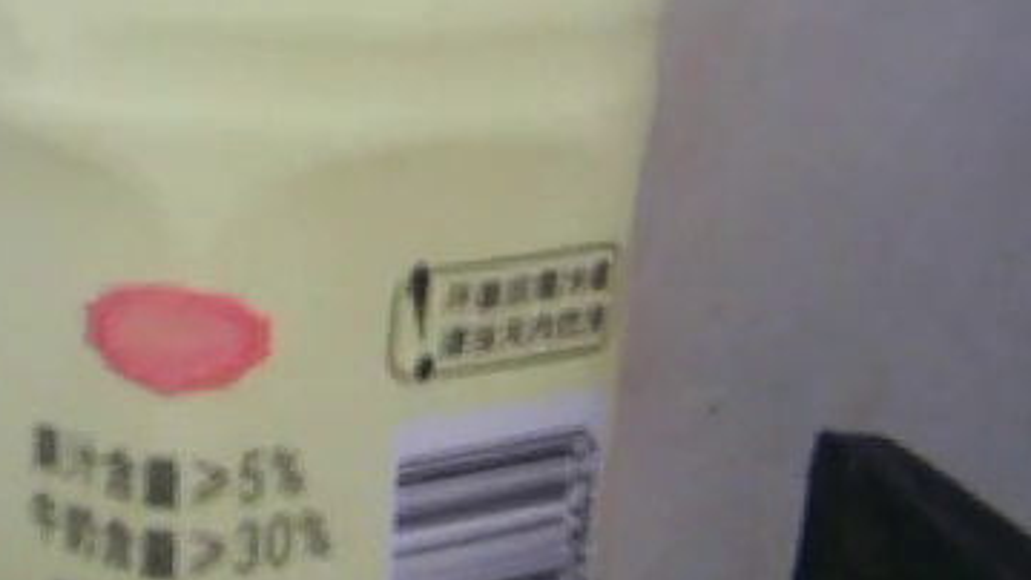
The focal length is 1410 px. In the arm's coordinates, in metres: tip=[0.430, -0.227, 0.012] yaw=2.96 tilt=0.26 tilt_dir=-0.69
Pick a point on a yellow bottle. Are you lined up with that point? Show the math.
Yellow bottle: pixel (248, 30)
Where the gripper would land: (367, 531)
Offset right in the picture ~ -0.004 m
Offset up in the picture ~ 0.046 m
Picture right, in the arm's axes = (cos(yaw), sin(yaw)) = (cos(2.96), sin(2.96)) = (-0.984, 0.181)
Picture up, in the arm's axes = (-sin(yaw), cos(yaw)) = (-0.181, -0.984)
Move = offset right * picture right + offset up * picture up = -0.004 * (-0.984, 0.181) + 0.046 * (-0.181, -0.984) = (-0.004, -0.046) m
Goal = tip + move = (0.430, -0.227) + (-0.004, -0.046) = (0.426, -0.273) m
Distance to move = sqrt((-0.004)**2 + (-0.046)**2) = 0.046 m
Lined up (within 0.02 m)? 0.046 >= 0.02, so no
